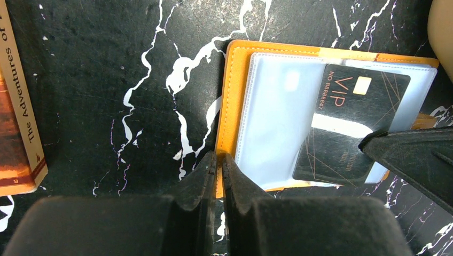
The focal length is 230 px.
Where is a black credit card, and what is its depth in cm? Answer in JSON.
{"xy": [360, 92], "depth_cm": 14.3}
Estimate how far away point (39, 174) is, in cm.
11.4
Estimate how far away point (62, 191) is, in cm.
13.3
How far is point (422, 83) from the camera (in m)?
0.145
